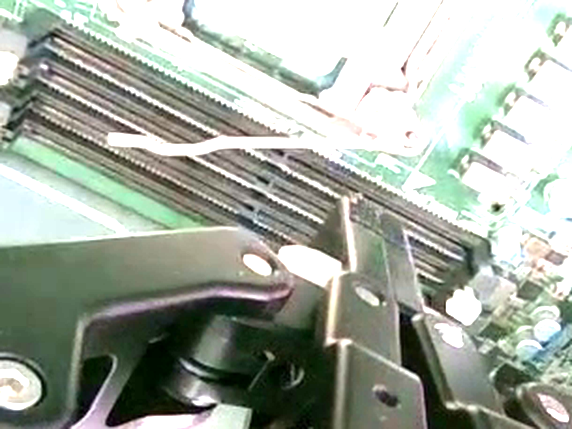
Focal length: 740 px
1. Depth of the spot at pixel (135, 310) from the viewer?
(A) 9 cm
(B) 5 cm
A
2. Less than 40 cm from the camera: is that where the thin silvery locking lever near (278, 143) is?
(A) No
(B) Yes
B
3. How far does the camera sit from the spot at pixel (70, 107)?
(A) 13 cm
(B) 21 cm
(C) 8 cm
B
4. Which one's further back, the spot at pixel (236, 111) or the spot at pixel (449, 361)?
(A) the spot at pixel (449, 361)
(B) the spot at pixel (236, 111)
B
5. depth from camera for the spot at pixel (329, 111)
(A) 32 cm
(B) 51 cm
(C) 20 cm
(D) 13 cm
C
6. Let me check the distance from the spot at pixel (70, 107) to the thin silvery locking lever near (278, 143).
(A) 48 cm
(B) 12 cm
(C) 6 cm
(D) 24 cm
C
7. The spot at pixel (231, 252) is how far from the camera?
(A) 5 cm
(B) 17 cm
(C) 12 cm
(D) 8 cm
C
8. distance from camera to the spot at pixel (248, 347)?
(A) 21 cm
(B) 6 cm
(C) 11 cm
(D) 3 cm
C
